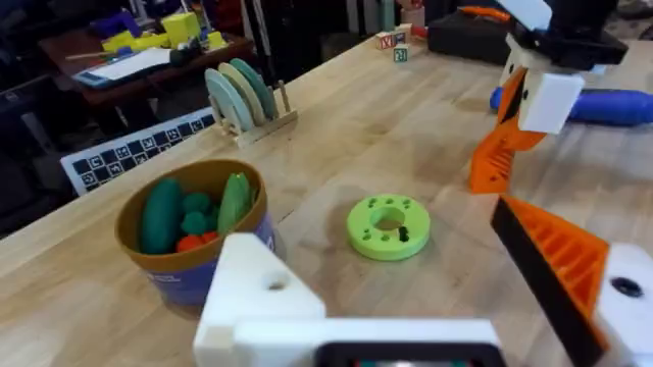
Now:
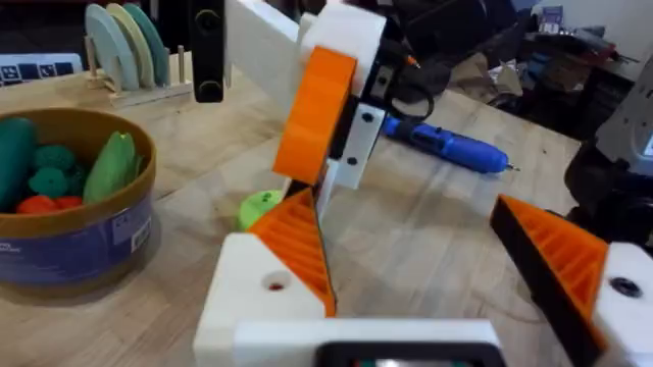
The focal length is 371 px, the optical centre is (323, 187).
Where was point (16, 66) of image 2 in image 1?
[176, 128]
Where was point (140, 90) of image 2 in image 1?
[256, 128]
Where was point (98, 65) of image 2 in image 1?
[222, 116]
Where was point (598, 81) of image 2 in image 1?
out of view
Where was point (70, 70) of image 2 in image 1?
[213, 120]
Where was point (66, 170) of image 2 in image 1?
[205, 211]
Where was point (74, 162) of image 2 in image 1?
[210, 203]
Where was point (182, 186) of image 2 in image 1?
[299, 204]
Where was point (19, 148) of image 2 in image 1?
[171, 201]
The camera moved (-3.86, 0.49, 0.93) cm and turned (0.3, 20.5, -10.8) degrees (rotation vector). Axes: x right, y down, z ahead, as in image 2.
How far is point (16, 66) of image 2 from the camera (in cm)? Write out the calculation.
Same point in image 1: (176, 128)
Lens distortion: small
With the camera's turn undone = (176, 128) rotated by (-0.3, -20.5, 10.8) degrees = (8, 68)
Disparity in x = 8 - 16 = -8 px, too small to triangulate
Estimated depth ≈ 127.0 cm
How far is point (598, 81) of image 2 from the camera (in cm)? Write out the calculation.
Same point in image 1: out of view, so can't triangulate
Estimated depth ≈ 152.2 cm
